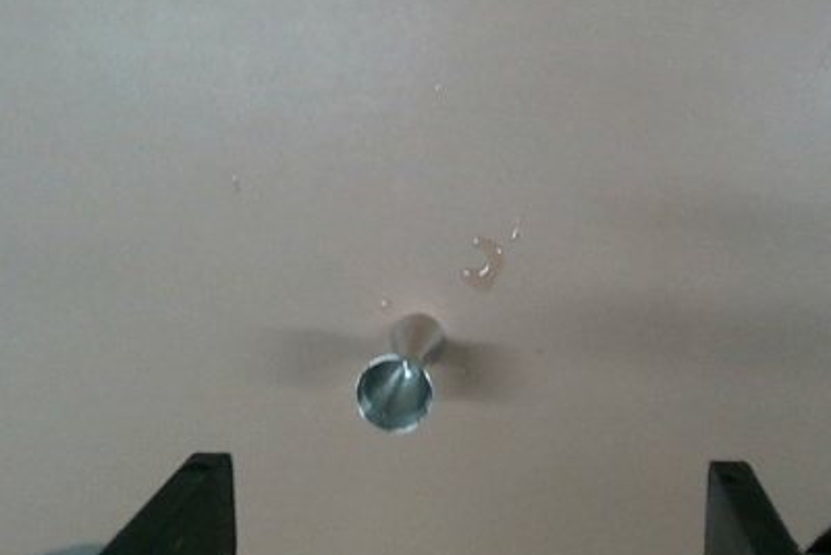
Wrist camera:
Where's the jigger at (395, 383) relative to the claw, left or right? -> Left, as far as I can tell.
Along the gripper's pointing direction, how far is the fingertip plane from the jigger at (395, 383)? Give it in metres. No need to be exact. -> 0.34 m.
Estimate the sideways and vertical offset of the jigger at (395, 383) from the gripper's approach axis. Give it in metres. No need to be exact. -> It's 0.07 m left and 0.09 m down.
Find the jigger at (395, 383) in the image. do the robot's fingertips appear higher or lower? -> The robot's fingertips are lower in the image.
